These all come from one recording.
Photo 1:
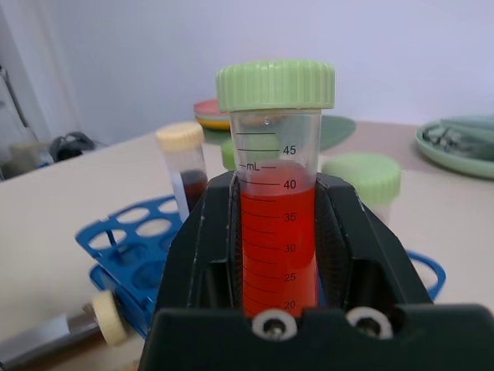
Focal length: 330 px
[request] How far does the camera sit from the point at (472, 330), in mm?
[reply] 55 millimetres
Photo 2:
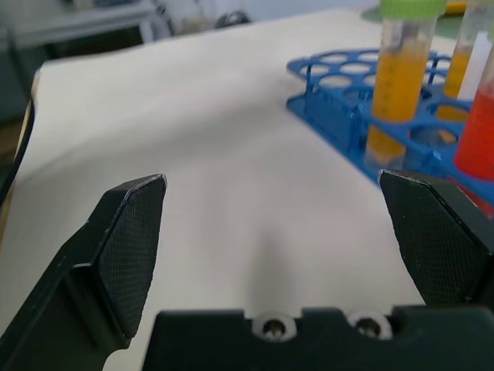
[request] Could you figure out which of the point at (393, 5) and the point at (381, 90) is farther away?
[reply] the point at (381, 90)
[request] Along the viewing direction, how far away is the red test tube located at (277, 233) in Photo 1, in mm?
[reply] 97 millimetres
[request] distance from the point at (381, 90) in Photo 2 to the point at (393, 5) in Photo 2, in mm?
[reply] 49 millimetres
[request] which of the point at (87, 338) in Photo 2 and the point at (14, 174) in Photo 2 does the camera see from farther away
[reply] the point at (14, 174) in Photo 2
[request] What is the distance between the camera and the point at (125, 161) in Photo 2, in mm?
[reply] 282 millimetres
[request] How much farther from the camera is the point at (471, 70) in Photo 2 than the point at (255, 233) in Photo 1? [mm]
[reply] 118 millimetres
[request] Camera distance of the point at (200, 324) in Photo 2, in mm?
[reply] 51 millimetres
